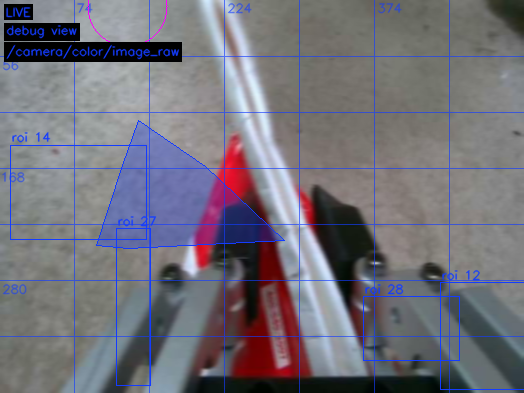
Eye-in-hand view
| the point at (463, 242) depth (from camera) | 6.8 inches |
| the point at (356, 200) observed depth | 7.2 inches |
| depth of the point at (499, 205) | 7.3 inches |
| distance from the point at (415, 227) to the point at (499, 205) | 2.6 inches |
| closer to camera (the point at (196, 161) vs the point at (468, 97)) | the point at (196, 161) |
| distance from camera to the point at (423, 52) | 9.4 inches |
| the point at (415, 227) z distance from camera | 7.0 inches |
